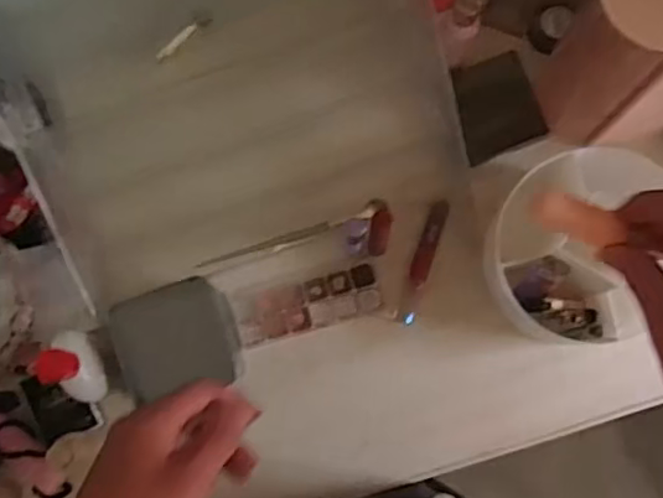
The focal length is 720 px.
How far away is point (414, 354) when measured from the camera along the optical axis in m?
0.609

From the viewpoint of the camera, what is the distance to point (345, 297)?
62.1 cm

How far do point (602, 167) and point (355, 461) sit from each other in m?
0.307

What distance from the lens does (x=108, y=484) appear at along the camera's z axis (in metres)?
0.368

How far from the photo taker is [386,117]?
65.4 cm

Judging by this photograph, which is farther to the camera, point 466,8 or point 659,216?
point 466,8

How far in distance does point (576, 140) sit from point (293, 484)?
1.239 ft

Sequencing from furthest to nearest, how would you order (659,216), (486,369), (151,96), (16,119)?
(151,96)
(486,369)
(16,119)
(659,216)

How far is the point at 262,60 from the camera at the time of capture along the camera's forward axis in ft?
2.242

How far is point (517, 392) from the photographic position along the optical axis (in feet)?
1.945

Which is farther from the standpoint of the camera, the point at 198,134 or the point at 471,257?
the point at 198,134

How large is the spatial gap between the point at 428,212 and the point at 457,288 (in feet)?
0.230

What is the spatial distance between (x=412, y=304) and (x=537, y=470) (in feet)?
2.285

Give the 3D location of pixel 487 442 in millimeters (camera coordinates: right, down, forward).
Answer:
(130, 162, 594)

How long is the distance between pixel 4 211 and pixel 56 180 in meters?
0.055

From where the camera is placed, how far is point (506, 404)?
0.594 metres

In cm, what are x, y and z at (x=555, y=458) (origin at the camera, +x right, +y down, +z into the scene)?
(36.8, 34.5, 116.7)

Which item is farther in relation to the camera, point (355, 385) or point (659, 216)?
point (355, 385)

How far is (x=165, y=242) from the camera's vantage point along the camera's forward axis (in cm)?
69.3

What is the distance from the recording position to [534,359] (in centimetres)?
59.2

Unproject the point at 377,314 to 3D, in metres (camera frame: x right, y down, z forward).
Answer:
(0.039, 0.056, 0.617)

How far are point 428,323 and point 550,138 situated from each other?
190 millimetres

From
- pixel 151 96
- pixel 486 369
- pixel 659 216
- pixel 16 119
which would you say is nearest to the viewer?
pixel 659 216
